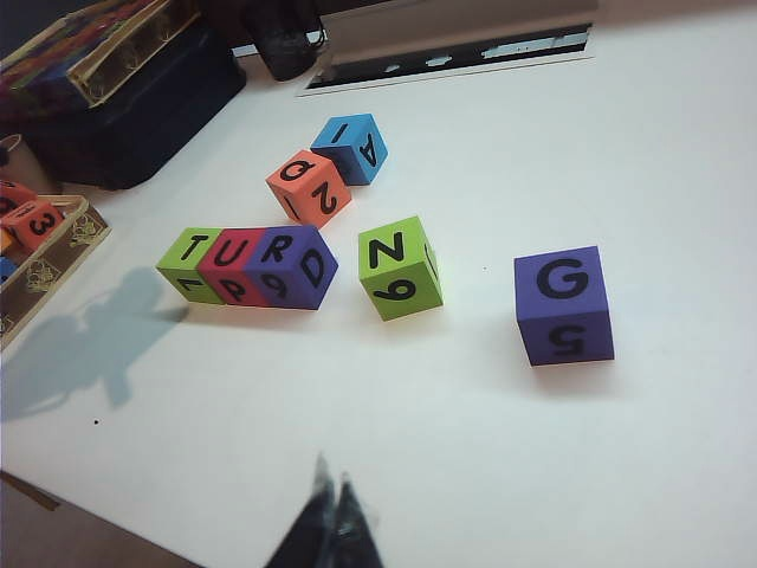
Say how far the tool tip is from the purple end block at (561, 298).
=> 9.7 inches
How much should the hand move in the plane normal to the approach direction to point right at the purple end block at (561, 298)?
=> right: 4.2 inches, then down: 3.5 inches
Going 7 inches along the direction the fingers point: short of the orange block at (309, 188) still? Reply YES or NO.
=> YES
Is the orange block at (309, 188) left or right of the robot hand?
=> left
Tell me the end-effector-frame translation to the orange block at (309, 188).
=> left: 2.8 inches, then down: 4.2 inches, then forward: 16.2 inches
